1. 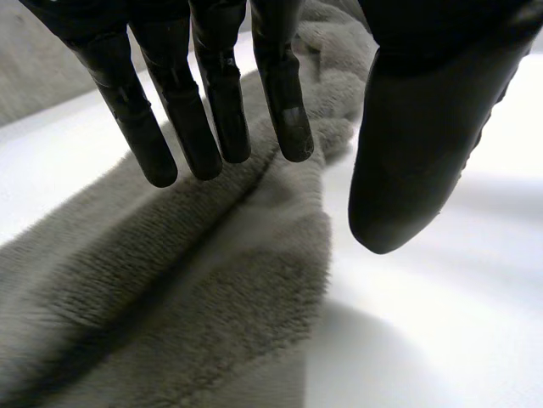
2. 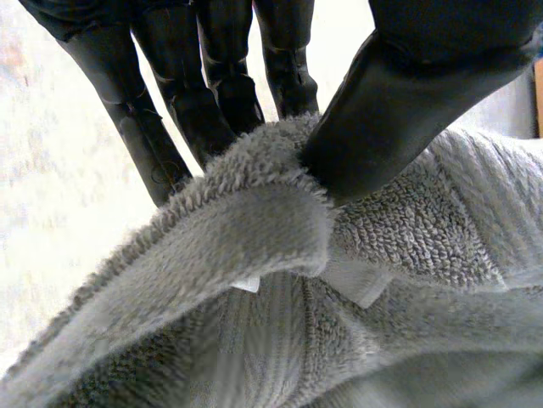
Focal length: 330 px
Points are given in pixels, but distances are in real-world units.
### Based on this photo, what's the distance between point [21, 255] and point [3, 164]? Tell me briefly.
It comes to 14.0 cm.

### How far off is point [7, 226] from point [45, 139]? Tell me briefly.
I get 14.1 cm.

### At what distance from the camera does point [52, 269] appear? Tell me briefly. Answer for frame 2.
Close to 52.7 cm.

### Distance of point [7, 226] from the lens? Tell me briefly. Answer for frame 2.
It's roughly 49.4 cm from the lens.

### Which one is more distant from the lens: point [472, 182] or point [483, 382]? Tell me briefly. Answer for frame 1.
It's point [472, 182].

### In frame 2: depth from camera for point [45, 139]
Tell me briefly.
About 50.7 cm from the camera.

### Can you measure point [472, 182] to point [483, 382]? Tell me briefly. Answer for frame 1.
Best guess: 17.3 cm.

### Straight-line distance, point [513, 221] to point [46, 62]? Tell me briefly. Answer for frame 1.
About 79.0 cm.

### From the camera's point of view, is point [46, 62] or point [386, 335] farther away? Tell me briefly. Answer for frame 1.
I think point [46, 62].

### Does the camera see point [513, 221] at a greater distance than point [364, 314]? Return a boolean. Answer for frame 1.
True

